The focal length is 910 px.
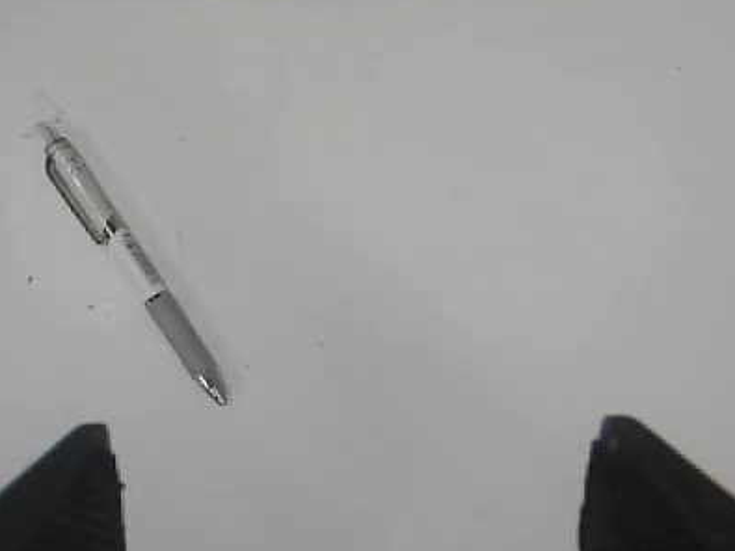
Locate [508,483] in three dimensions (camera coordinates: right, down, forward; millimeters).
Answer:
(61, 89, 398)

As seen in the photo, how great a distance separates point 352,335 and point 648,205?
14.5cm

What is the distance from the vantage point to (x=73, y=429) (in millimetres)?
398

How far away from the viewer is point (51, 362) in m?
0.40

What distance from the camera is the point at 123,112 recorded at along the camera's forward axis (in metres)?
0.41

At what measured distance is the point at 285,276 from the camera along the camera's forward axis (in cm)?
40.6

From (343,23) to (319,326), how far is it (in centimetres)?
14.0

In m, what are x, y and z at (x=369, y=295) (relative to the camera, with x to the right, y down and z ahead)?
(0.001, 0.009, 0.406)

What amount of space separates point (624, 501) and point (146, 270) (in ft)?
1.05

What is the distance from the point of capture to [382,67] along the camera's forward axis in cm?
41.7

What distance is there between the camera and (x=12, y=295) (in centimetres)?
40.4

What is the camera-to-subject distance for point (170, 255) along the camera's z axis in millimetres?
406

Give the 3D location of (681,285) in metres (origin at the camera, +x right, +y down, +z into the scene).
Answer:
(0.139, 0.004, 0.408)

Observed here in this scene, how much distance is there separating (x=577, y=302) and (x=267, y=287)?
0.14 meters

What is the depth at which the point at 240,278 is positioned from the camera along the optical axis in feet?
1.33

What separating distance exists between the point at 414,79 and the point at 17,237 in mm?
192

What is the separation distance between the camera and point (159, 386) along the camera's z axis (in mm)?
400

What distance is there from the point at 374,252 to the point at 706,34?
0.18 metres
